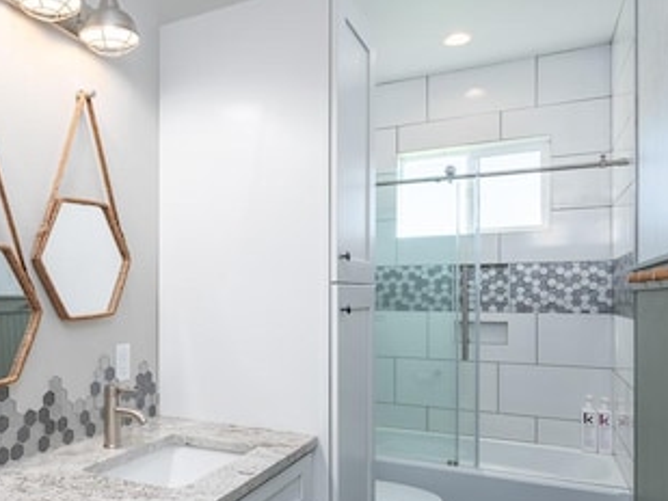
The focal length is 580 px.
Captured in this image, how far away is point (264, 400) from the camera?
180 cm

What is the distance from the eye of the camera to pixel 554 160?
3.75 m

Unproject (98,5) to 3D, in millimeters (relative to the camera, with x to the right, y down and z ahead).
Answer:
(-715, -738, 1703)

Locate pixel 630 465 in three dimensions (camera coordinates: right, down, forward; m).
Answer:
(1.24, 0.96, 2.85)

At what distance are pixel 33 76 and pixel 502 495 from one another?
105 inches

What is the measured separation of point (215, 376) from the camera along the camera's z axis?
1.85m

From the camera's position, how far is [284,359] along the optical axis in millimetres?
1782

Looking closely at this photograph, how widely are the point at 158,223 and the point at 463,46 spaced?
229 cm

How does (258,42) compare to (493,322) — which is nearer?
(258,42)

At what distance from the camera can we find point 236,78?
6.20 feet

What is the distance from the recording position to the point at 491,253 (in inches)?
149

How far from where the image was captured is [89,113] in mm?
1628

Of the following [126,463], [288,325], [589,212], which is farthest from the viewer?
[589,212]

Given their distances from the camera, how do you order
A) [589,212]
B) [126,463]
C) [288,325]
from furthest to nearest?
[589,212] → [288,325] → [126,463]

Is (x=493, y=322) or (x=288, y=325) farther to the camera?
(x=493, y=322)

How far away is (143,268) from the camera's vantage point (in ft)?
6.13

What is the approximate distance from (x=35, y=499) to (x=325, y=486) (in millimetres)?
904

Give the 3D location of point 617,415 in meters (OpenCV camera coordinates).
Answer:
(1.39, 0.87, 3.36)

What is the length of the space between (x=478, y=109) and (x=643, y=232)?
5.07 ft

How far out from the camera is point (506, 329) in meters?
3.71

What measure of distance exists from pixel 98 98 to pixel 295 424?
45.6 inches

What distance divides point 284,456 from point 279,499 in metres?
0.11

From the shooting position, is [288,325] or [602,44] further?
[602,44]
